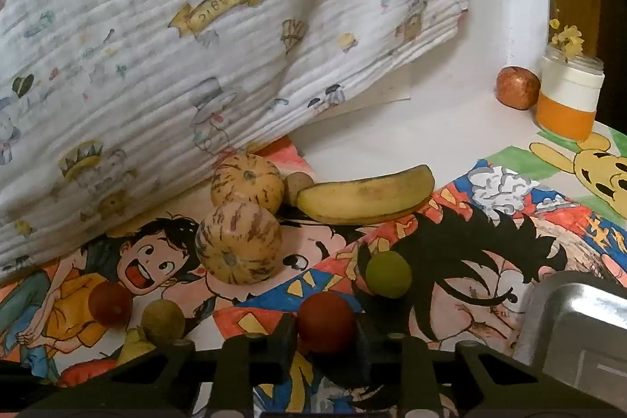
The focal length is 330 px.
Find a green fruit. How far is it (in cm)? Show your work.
Position in the image: (389, 274)
Opposite edges: (366, 267), (411, 280)
Span in the image = √((411 - 366)² + (280 - 267)²) = 47 px
Real span ≈ 2.6 cm
Distance = focal length · real span / span in the image = 330 · 2.6 / 47 = 18.3 cm
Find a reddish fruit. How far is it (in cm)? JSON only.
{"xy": [325, 318], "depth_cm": 14.1}
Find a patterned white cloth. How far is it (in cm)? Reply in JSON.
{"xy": [122, 61], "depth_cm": 16.3}
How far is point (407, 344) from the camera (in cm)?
8.9
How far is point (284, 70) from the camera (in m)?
0.238
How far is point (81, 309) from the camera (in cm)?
19.3
